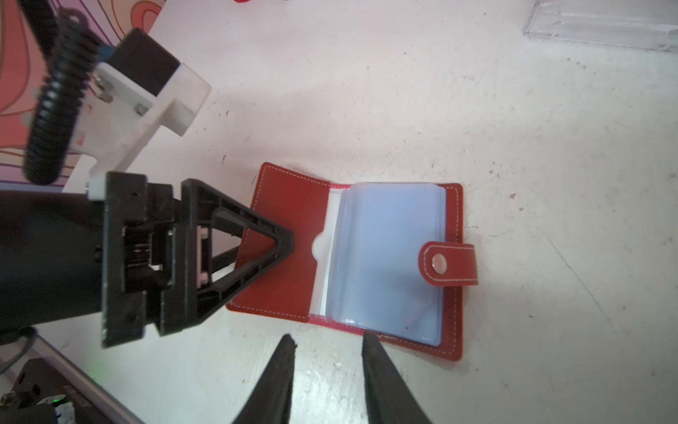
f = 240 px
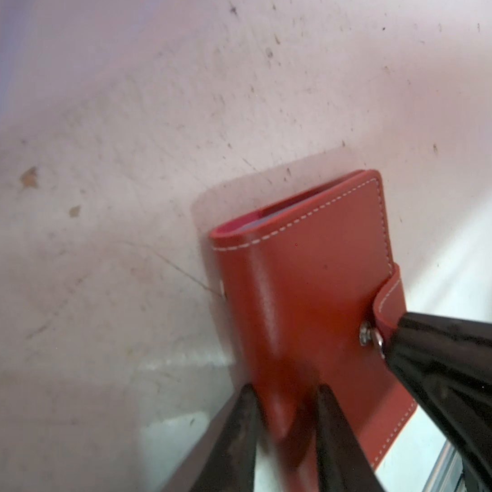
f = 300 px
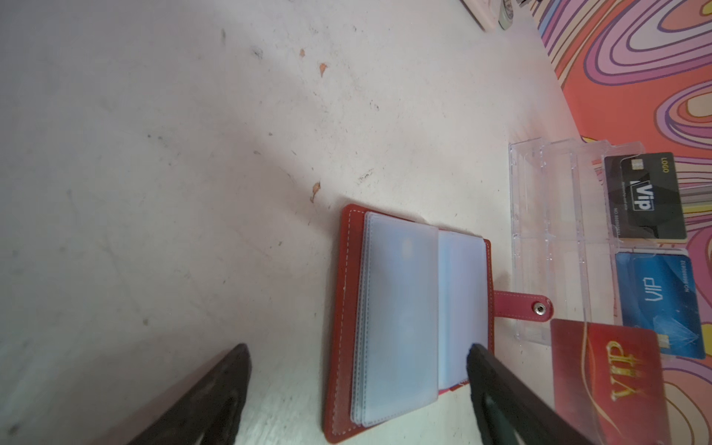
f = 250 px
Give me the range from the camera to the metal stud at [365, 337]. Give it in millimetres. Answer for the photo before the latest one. 110 millimetres.
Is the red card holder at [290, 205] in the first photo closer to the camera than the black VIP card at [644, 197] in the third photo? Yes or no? Yes.
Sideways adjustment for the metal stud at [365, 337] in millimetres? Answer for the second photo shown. Right 29 millimetres.
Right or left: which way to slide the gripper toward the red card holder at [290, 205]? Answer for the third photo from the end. Left.
